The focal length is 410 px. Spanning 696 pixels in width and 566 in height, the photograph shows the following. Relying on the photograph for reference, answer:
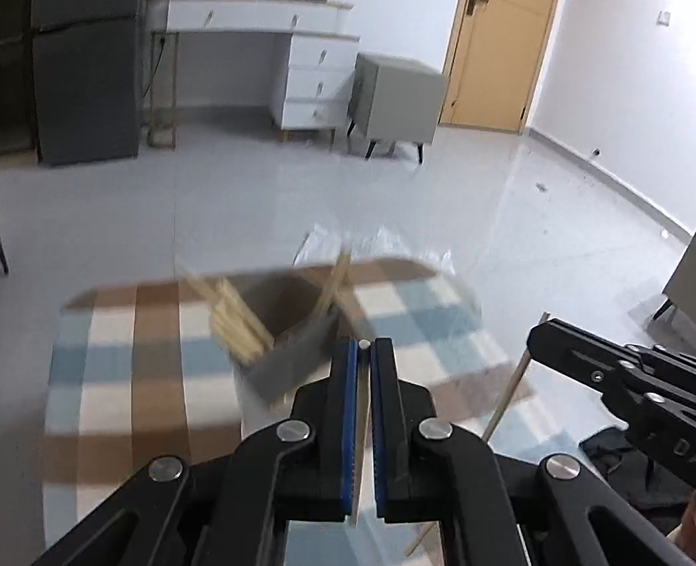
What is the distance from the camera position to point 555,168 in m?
2.451

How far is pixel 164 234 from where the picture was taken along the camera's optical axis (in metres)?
1.217

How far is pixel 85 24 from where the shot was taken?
44.00 inches

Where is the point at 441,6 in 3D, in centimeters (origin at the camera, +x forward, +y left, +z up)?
(210.6, -58.7, 172.9)

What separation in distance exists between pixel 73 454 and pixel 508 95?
3267mm

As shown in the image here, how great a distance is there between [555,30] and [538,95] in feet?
1.877

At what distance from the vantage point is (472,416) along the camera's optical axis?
0.448 metres

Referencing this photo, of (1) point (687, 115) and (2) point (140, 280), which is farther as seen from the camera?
(1) point (687, 115)

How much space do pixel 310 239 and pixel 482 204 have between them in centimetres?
87.4

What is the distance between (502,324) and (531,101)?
255.6 centimetres

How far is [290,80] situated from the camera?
1707 millimetres

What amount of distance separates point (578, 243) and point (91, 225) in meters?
1.937

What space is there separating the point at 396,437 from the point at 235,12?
71.47 inches

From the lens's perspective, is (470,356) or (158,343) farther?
(470,356)

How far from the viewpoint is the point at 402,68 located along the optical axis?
1652mm

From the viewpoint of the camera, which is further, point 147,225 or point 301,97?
point 301,97

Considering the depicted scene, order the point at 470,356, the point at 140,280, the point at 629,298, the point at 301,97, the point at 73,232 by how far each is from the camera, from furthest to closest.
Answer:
the point at 301,97 → the point at 629,298 → the point at 73,232 → the point at 140,280 → the point at 470,356

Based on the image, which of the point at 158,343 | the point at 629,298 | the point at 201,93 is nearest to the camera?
the point at 158,343

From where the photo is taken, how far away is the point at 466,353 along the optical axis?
1.742 feet

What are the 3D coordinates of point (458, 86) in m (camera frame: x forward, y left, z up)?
(2.547, -0.769, 1.360)

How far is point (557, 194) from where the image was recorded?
80.22 inches

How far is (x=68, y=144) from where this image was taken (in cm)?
141.5

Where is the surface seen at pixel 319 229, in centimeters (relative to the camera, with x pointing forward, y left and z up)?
(135.0, 9.4, 17.7)
